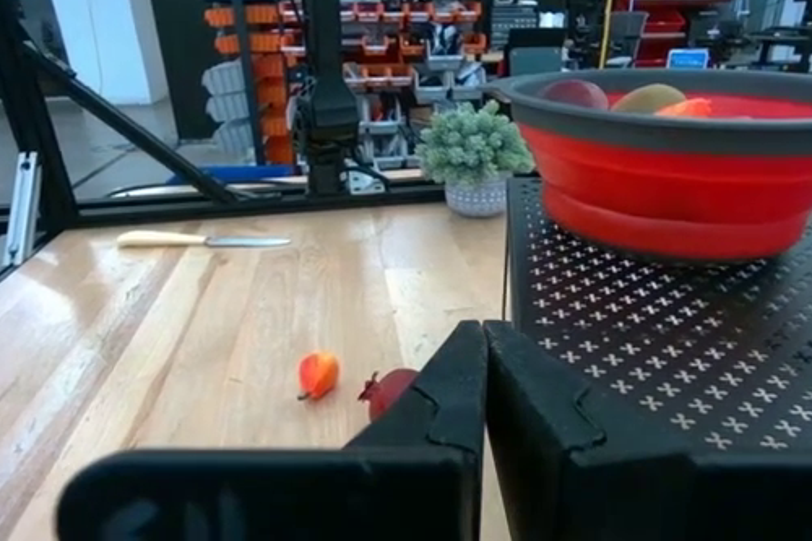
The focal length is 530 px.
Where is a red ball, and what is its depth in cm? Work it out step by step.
Pixel: (578, 93)
Endpoints: (546, 87), (606, 97)
Size in the image = √((606 − 546)² + (97 − 87)²) = 61 px
Real size ≈ 3.3 cm
Depth = focal length × real size ÷ size in the image = 530 × 3.3 ÷ 61 = 28.7 cm
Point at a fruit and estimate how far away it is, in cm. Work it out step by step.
Pixel: (319, 364)
Endpoints: (319, 351), (319, 398)
Size in the image = 398 − 351 = 47 px
Real size ≈ 3.4 cm
Depth = focal length × real size ÷ size in the image = 530 × 3.4 ÷ 47 = 38.3 cm
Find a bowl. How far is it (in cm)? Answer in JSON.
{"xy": [676, 189], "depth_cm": 23.1}
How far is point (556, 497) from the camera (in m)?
0.06
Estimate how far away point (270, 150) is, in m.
2.81
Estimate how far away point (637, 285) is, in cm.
25.3
